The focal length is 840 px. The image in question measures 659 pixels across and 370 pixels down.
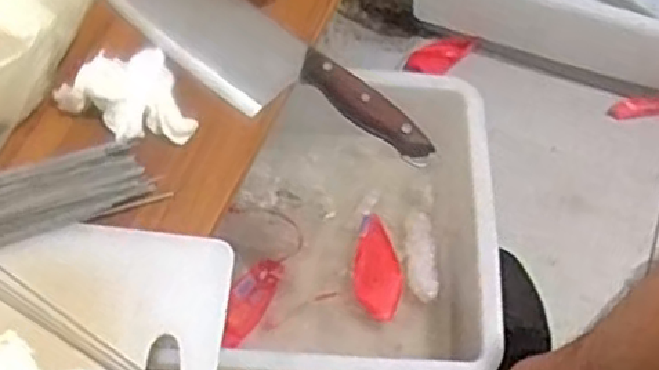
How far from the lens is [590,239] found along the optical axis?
0.92 meters

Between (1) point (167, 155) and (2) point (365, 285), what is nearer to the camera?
(1) point (167, 155)

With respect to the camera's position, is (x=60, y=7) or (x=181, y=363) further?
(x=60, y=7)

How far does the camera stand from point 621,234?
92.6cm

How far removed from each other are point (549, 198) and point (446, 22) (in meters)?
0.25

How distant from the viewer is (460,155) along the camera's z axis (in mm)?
875

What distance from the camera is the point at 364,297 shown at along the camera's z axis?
82.6cm

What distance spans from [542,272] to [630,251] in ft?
0.37

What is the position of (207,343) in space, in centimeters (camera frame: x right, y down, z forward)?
(-7.9, 10.2, 54.4)

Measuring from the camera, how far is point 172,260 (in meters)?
0.56

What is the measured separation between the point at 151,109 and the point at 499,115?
489 millimetres

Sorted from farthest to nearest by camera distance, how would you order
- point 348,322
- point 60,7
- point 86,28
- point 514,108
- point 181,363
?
point 514,108 > point 348,322 > point 86,28 > point 60,7 > point 181,363

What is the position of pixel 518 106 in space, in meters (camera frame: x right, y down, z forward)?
(0.219, -0.090, 0.988)

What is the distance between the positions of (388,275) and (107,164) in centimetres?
34.8

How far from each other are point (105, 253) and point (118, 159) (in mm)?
74

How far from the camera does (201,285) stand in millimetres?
557

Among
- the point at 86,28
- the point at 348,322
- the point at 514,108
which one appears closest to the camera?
the point at 86,28

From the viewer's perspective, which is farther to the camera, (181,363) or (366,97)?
(366,97)

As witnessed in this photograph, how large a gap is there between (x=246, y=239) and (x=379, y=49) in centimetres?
31.0

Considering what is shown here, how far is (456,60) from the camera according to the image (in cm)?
102.1

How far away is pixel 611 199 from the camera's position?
3.129 feet

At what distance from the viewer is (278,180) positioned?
0.88 metres

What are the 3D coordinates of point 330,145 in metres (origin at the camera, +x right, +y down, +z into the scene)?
(0.001, -0.042, 0.895)
